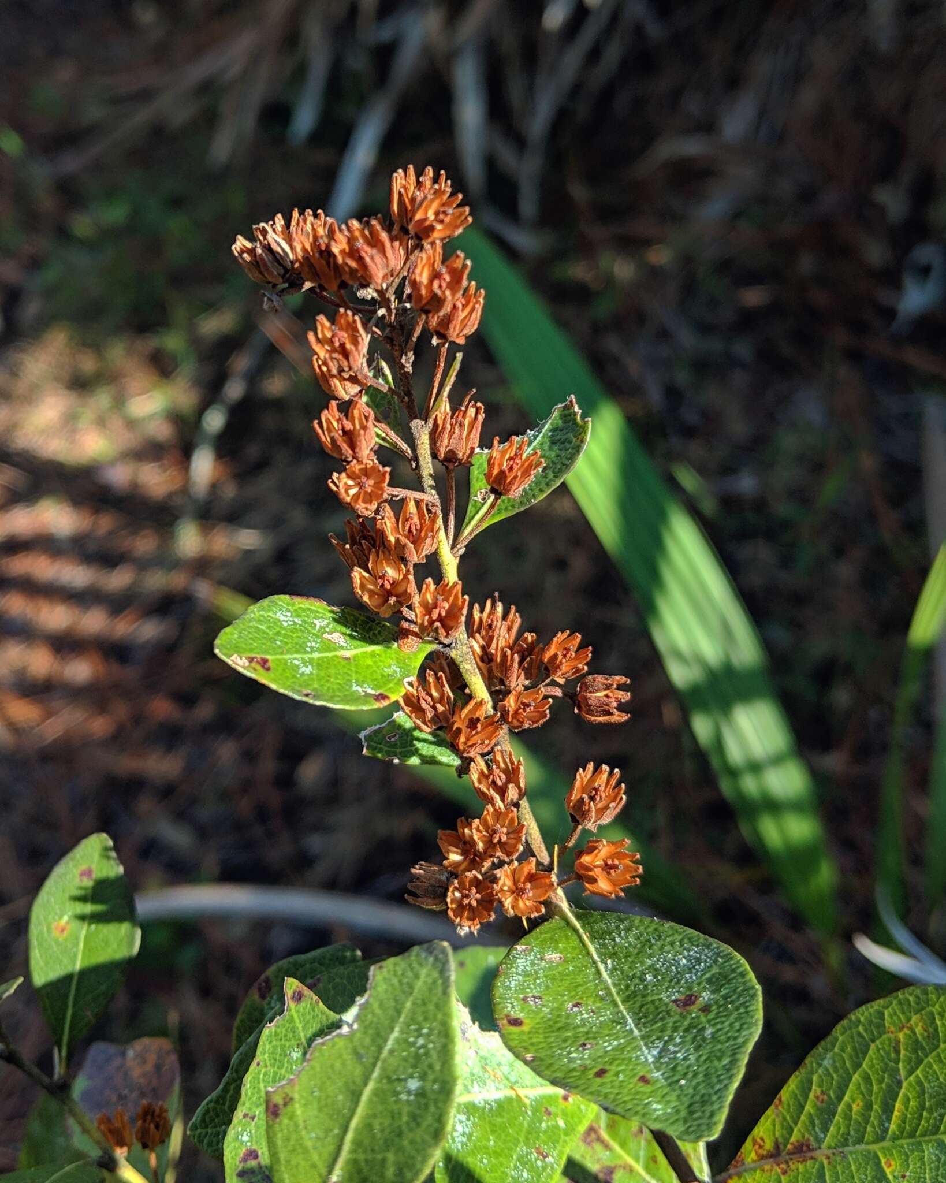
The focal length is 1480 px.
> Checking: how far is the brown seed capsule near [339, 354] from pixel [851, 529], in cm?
23.5
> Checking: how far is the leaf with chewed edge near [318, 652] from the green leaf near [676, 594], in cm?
14.6
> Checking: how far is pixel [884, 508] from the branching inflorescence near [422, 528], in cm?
23.2
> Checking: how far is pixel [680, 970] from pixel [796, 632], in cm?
21.6
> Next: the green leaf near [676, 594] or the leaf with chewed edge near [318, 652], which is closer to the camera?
leaf with chewed edge
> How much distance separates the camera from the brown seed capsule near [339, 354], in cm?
12.5
